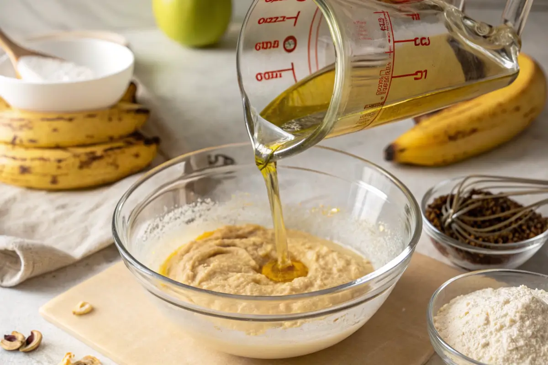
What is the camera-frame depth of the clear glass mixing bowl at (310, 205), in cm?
79.8
